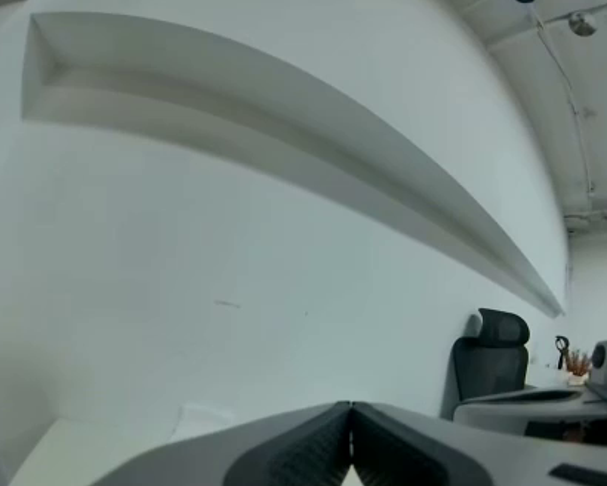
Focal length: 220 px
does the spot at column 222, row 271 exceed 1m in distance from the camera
No
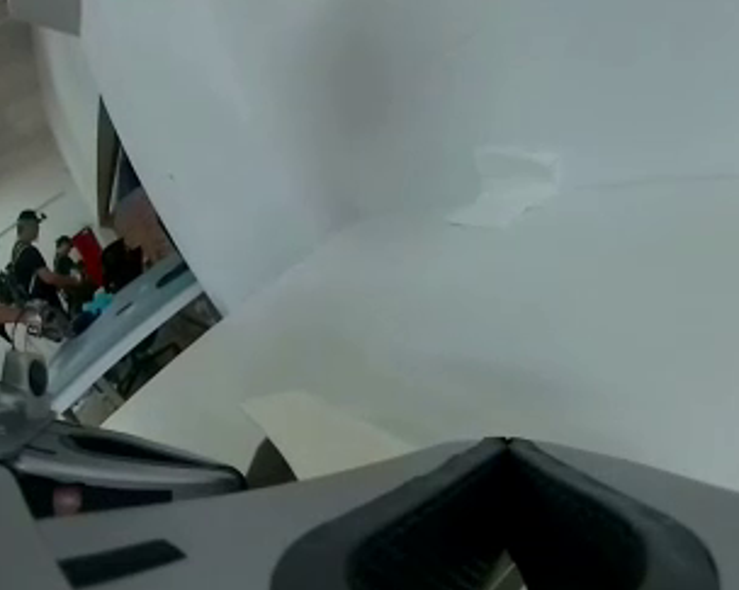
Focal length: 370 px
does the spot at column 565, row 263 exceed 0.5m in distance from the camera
No
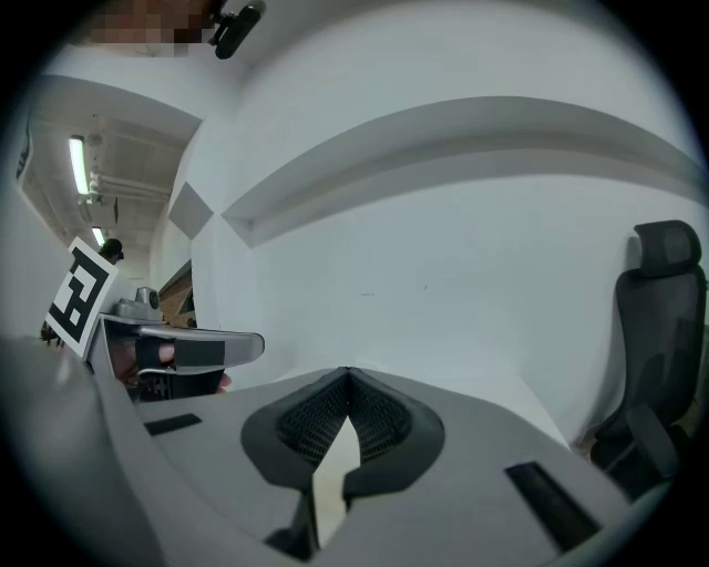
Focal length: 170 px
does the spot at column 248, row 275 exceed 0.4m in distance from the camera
Yes
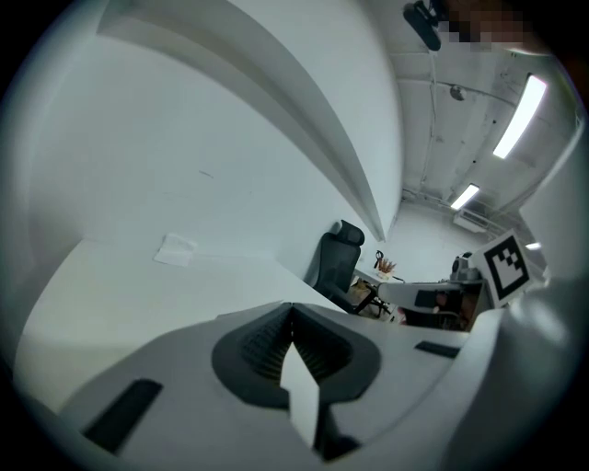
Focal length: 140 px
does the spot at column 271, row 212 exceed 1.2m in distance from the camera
No
